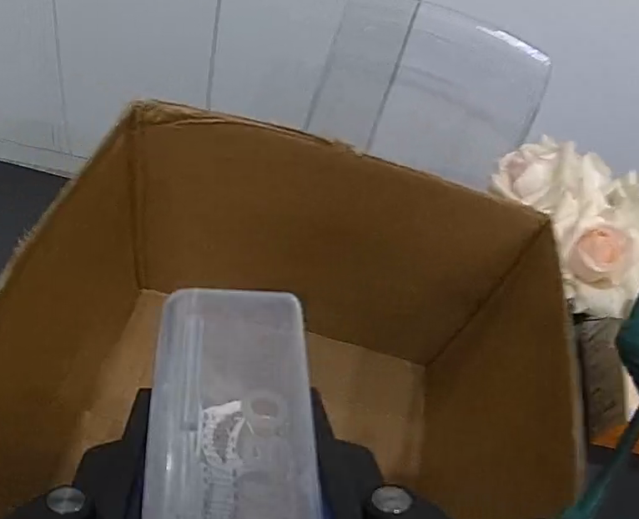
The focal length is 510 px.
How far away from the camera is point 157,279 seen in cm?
42.3

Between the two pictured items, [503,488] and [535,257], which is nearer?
[503,488]

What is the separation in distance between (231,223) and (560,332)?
23.0 centimetres

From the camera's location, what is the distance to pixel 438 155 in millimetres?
1104

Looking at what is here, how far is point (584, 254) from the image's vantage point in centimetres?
32.3

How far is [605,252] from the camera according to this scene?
1.040 ft

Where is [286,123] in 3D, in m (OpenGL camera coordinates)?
(-0.074, 0.333, -1.223)

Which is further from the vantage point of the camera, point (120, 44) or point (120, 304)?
point (120, 44)

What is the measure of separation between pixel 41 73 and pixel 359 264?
1188mm

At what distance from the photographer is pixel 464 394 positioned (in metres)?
0.365

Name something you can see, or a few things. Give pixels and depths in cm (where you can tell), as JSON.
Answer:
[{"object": "white cupboards", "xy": [149, 12], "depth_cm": 101.6}, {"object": "cardboard box", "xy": [283, 254], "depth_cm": 37.6}, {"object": "clear plastic case", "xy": [234, 504]}]

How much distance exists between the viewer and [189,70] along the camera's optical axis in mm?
1133

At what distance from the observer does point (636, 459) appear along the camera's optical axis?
470 millimetres

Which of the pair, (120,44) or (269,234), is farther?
(120,44)

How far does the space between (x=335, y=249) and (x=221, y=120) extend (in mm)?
123

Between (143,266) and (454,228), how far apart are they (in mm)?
251

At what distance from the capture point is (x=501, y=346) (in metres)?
0.327

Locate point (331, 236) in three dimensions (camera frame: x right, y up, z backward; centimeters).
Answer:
(0.9, 1.6, -35.4)
